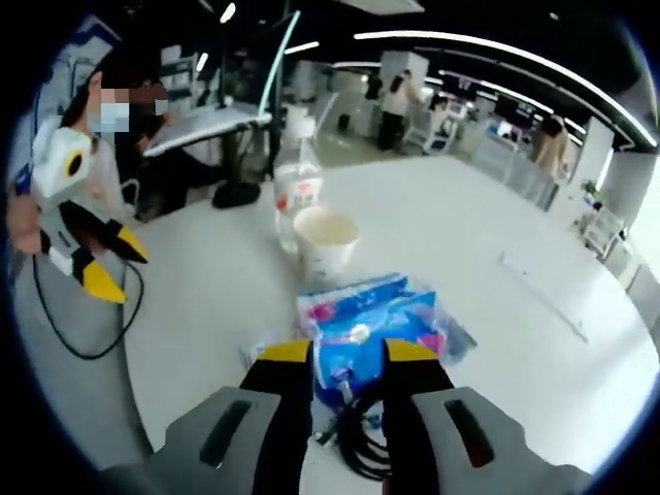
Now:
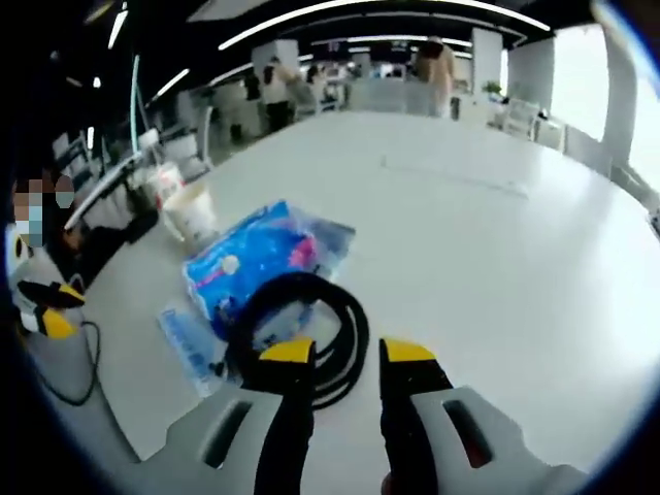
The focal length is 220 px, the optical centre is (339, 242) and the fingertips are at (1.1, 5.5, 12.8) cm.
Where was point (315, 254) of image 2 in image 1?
[437, 353]
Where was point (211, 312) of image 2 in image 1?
[327, 380]
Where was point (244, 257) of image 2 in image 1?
[375, 330]
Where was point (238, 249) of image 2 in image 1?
[374, 322]
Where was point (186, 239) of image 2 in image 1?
[301, 263]
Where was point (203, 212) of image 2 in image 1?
[340, 258]
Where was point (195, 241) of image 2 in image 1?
[313, 275]
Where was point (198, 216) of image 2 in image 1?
[332, 258]
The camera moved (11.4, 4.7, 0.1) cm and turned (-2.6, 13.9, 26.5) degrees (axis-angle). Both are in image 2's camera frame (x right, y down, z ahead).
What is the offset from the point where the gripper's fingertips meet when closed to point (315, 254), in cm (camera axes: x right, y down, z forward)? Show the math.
Same point in image 1: (437, 353)
Lens distortion: too large to triangulate
Depth by eye ≈ 21.2 cm
Right of the camera = (x - centre x) · depth / focal length = (315 - 339) · 21.2 / 220 = -2.3 cm
Down from the camera = (y - centre y) · depth / focal length = (254 - 242) · 21.2 / 220 = 1.2 cm
From the fingertips = (right, down, depth) - fingertips = (-2.3, 1.2, 21.2) - (1.1, 5.5, 12.8) = (-3.4, -4.3, 8.4) cm
Is that point where the fingertips would close? no
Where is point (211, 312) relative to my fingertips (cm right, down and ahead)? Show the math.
Same point in image 1: (327, 380)
Lens distortion: too large to triangulate
Depth by eye ≈ 16.1 cm
Right of the camera ≈ -11.2 cm
Down from the camera ≈ 6.2 cm
From the fingertips = (right, down, depth) - fingertips = (-11.2, 6.2, 16.1) - (1.1, 5.5, 12.8) = (-12.3, 0.7, 3.3) cm
Is that point where the fingertips would close? no
